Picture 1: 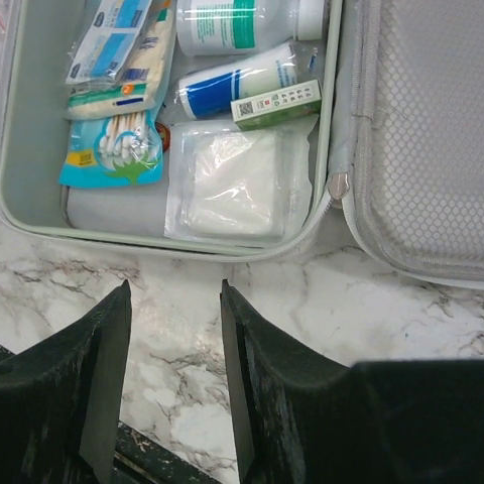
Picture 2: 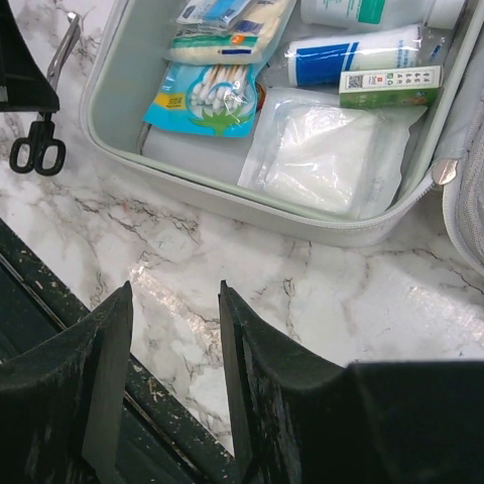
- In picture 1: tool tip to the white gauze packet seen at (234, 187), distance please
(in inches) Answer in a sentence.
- The separation between the fingertips and the white gauze packet seen at (234, 187) measures 5.6 inches.
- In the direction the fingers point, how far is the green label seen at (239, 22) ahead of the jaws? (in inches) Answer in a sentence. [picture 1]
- The approach depth from the fingertips to the green label seen at (239, 22) is about 8.0 inches.
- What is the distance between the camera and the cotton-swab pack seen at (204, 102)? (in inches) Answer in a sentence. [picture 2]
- Along the camera's viewing axis, the cotton-swab pack seen at (204, 102) is 11.8 inches out.
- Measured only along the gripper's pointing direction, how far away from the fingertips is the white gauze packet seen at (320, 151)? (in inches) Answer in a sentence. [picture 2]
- Projected onto the approach axis, the distance from the fingertips to the white gauze packet seen at (320, 151) comes to 5.4 inches.
